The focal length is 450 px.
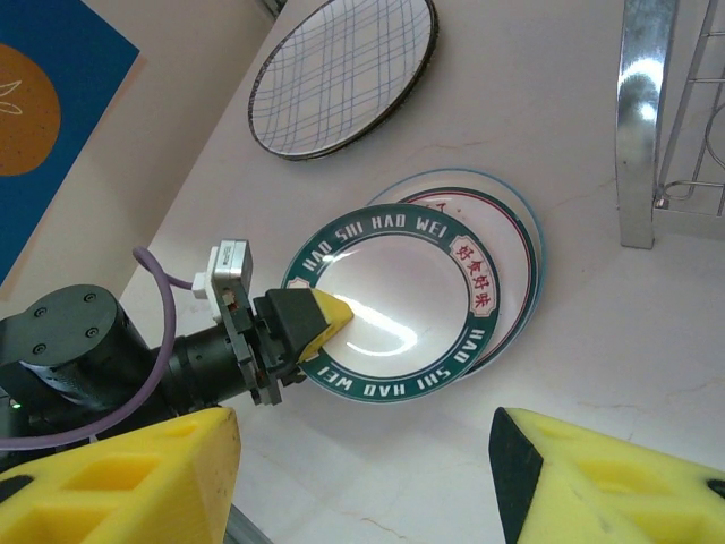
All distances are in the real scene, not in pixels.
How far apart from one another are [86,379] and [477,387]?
0.885 feet

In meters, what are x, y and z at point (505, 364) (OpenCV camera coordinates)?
(0.114, 0.072, 0.347)

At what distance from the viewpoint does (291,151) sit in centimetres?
52.6

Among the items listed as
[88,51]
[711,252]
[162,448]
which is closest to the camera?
[162,448]

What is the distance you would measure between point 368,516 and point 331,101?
1.445 feet

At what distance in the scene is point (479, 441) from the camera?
1.100ft

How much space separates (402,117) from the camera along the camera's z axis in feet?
1.66

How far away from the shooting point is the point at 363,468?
37.4 cm

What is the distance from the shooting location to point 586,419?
30.5cm

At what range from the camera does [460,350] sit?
0.34 meters

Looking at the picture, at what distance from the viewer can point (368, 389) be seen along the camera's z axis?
1.117 feet

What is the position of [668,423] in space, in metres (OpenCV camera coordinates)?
(0.197, 0.097, 0.282)

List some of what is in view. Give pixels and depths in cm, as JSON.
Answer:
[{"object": "steel dish rack", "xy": [640, 125], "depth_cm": 22.5}, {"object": "grid-lined plate", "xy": [346, 75], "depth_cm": 53.8}]

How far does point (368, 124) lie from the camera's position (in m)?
0.47

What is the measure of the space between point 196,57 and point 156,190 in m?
0.23

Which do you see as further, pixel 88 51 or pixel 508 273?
pixel 88 51

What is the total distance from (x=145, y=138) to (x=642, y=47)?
693 mm

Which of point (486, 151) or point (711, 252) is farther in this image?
point (486, 151)
